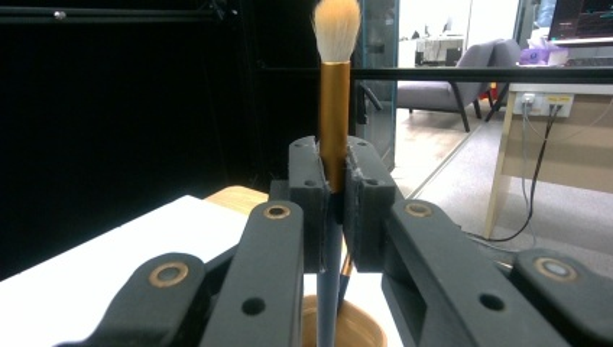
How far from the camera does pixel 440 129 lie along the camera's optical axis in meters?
3.07

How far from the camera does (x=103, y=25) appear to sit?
975mm

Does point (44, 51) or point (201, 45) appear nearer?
point (44, 51)

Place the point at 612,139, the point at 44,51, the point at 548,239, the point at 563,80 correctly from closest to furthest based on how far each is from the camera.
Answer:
the point at 563,80, the point at 44,51, the point at 612,139, the point at 548,239

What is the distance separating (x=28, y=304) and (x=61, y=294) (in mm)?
31

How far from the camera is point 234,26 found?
51.18 inches

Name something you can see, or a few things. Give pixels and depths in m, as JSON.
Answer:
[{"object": "desk", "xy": [557, 138], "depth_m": 1.152}, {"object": "pot", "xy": [362, 326], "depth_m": 0.209}]

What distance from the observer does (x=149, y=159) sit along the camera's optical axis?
1177mm

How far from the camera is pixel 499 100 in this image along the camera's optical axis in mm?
3379

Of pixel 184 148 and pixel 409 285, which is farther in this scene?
pixel 184 148

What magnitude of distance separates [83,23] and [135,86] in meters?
0.22

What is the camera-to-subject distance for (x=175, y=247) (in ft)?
1.37

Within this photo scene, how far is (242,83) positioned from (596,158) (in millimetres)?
1397

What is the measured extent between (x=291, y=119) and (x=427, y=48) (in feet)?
9.72

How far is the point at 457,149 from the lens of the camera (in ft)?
8.35

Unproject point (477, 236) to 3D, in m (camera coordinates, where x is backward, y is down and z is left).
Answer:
(-1.499, 0.303, -0.824)

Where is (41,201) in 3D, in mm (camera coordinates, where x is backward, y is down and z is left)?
(-937, 86, 796)

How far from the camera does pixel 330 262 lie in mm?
112
